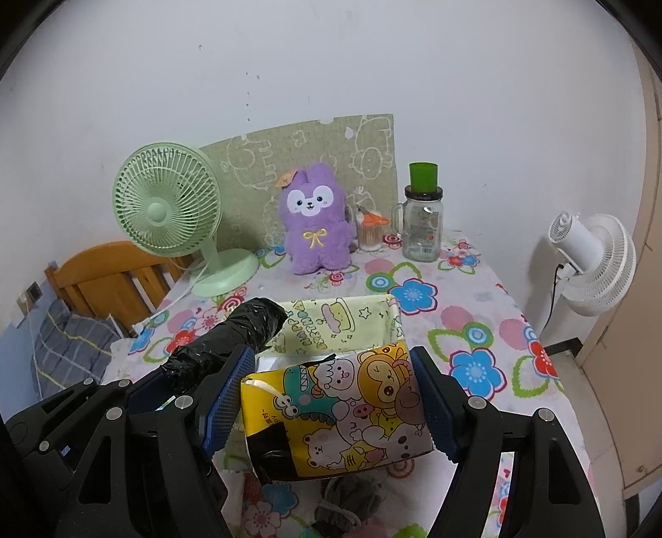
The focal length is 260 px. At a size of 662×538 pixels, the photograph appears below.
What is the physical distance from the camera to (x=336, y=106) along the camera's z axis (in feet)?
1.52

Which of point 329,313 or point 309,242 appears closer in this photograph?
point 329,313

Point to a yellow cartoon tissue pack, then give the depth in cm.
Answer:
[337,413], 8.7 cm

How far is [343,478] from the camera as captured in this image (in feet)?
0.56

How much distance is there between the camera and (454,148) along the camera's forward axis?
0.49 m

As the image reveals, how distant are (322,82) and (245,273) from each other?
0.44 meters

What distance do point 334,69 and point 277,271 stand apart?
1.473 ft

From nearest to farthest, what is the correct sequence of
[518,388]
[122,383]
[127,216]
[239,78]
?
[122,383], [518,388], [127,216], [239,78]

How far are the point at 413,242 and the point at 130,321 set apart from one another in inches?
40.27

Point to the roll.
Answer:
(232, 344)

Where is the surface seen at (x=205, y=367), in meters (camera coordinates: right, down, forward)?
(-0.065, 0.050, 0.115)

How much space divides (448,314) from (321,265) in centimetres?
25.6

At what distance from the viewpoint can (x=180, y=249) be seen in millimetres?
415

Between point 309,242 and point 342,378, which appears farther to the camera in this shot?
point 309,242

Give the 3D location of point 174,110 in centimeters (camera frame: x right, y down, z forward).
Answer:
(-36.6, -38.1, 44.3)

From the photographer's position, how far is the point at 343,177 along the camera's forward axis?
1.792ft

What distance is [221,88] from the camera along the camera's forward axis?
0.43 m

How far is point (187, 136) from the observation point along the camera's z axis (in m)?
0.48

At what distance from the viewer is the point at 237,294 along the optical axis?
0.49 meters
